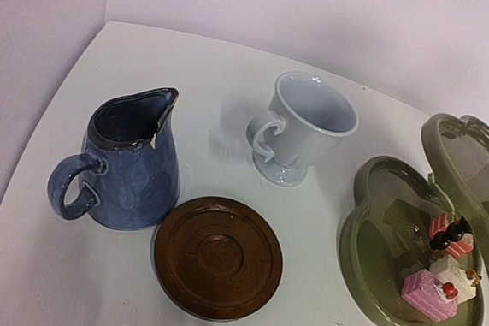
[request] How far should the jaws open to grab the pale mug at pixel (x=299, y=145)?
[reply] It's about 2.7 in across.
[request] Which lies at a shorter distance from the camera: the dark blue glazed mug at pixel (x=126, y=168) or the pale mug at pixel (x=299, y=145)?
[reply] The dark blue glazed mug sits closer.
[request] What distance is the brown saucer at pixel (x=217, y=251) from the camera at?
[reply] Its depth is about 9.4 in.
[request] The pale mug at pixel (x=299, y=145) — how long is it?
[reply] My estimate is 4.6 in.
